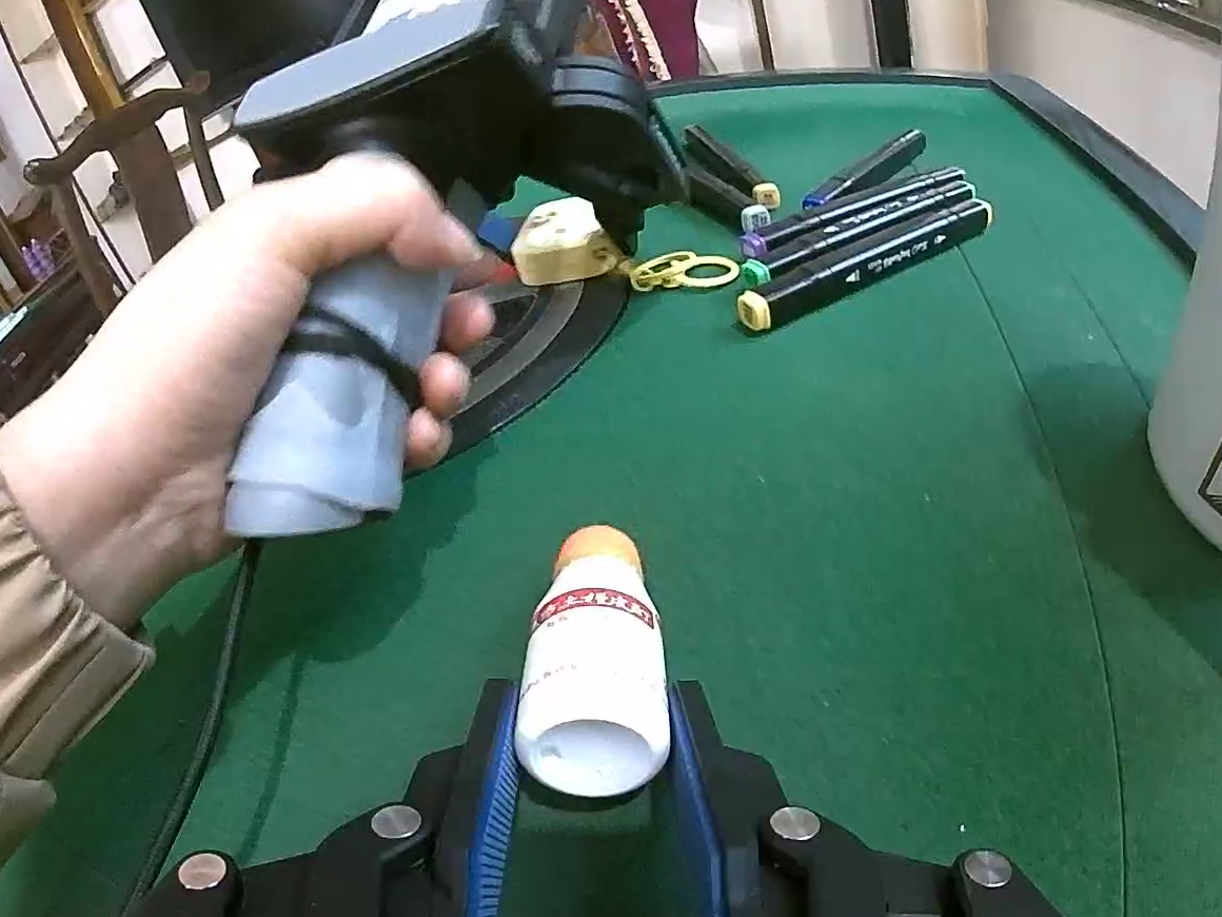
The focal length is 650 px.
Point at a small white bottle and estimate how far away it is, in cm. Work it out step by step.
Pixel: (595, 666)
Edge pixels: (525, 663), (665, 663)
Size in pixels = 665 - 525 = 140 px
Physical size ≈ 2.5 cm
Depth = focal length · physical size / size in pixels = 650 · 2.5 / 140 = 11.6 cm
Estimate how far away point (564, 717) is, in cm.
10.1
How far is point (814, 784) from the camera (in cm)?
11.9
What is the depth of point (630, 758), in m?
0.10
